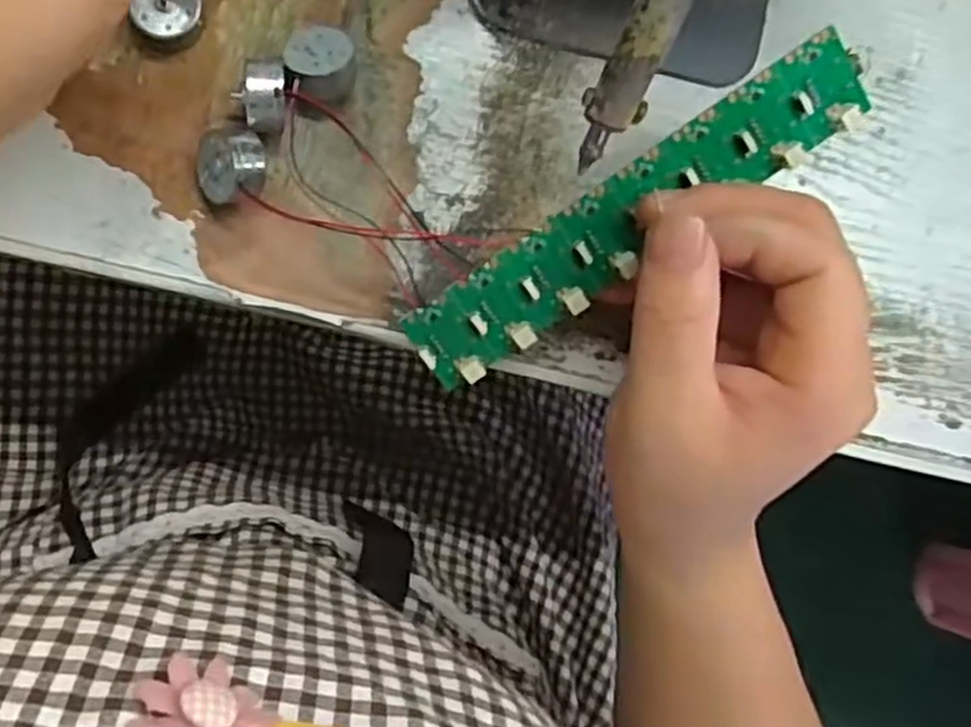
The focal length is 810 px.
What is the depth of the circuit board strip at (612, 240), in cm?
25.2
